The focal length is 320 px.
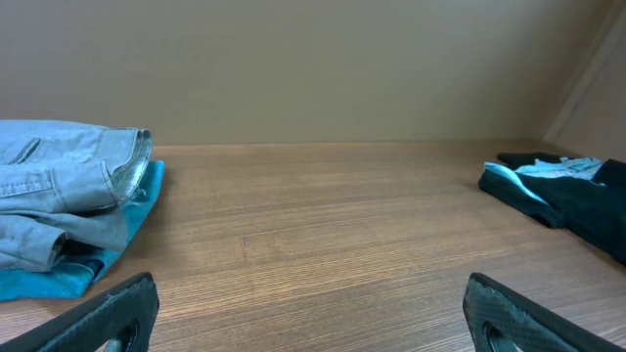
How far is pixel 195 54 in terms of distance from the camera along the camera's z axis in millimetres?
514

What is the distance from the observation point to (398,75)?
0.67 meters

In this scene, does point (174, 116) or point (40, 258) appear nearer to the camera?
point (40, 258)

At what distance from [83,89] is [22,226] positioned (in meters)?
0.34

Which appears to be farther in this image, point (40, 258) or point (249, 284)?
point (249, 284)

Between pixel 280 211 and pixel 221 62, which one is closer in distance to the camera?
pixel 280 211

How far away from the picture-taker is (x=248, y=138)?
0.62m

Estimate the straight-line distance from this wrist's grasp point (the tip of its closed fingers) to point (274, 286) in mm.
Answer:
242

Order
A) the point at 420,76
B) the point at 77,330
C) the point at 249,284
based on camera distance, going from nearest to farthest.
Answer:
the point at 77,330 → the point at 249,284 → the point at 420,76

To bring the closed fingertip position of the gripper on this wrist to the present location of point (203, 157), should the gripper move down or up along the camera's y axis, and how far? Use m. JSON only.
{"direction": "up", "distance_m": 0.067}

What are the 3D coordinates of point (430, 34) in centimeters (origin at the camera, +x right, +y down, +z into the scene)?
(23.8, -29.0, 64.2)

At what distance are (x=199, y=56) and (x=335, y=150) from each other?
304 millimetres

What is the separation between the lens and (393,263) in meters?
0.38

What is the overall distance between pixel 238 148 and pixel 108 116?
0.22 meters

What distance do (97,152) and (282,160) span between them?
289mm

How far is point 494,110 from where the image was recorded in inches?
32.17

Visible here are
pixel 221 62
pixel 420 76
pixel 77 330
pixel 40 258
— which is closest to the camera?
pixel 77 330

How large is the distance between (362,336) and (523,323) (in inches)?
9.59

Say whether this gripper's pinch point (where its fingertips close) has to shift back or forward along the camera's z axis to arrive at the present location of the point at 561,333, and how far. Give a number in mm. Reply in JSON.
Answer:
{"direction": "back", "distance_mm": 35}

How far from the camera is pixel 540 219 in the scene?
1.674 ft

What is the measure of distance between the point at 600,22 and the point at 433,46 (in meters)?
0.49

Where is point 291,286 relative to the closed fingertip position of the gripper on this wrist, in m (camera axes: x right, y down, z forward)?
(-0.022, 0.078, 0.231)

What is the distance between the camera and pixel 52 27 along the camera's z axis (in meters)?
0.44

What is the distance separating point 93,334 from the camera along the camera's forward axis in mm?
69

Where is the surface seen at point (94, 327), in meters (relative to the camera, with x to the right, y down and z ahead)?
(-0.048, 0.033, 0.069)

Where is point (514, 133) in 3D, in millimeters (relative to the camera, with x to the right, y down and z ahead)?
(568, -123, 889)

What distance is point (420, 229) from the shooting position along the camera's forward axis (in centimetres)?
44.6
